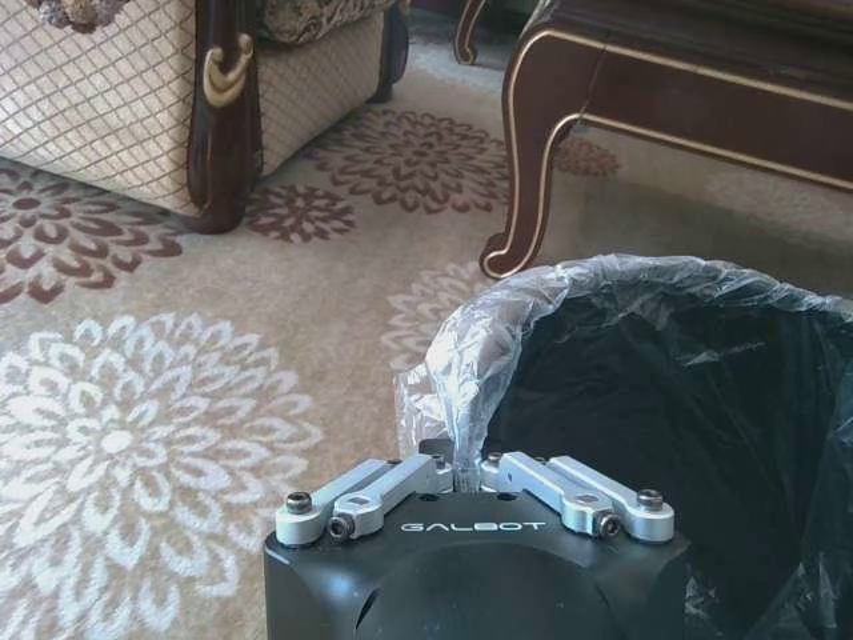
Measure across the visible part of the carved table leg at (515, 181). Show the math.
True size ≈ 39.4 cm
Edges: (486, 273), (563, 37)
Size in pixels = √((563 − 486)² + (273 − 37)²) = 248 px
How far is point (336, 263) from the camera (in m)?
0.922
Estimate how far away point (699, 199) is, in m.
1.392
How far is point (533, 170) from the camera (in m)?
0.821
